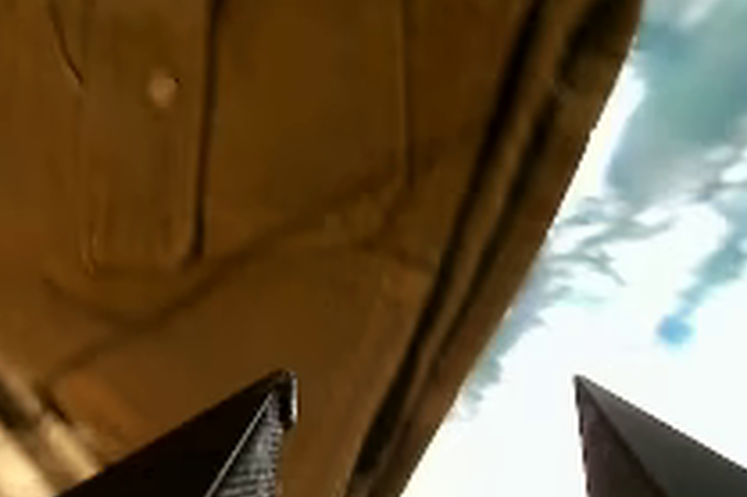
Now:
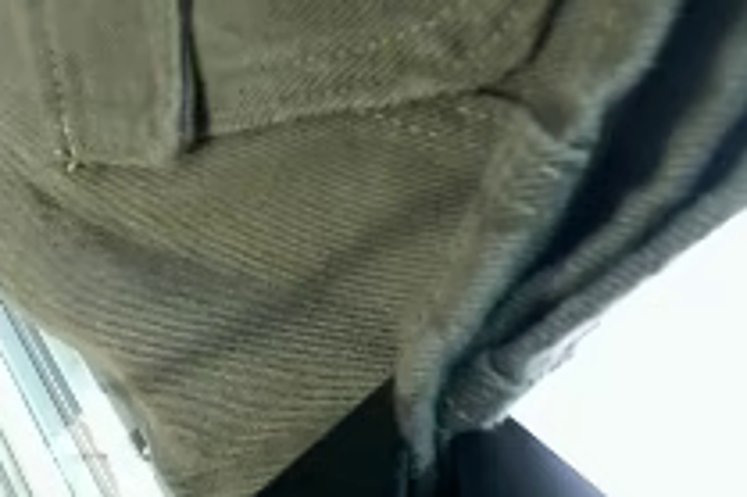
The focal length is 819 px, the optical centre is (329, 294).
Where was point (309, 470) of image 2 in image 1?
on the gripper
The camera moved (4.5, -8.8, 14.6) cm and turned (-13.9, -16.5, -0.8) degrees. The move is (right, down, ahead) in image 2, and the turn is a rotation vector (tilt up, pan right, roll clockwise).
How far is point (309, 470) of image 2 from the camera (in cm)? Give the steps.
In image 1: it moves with the camera, so can't triangulate
Depth by eye ≈ 11.8 cm
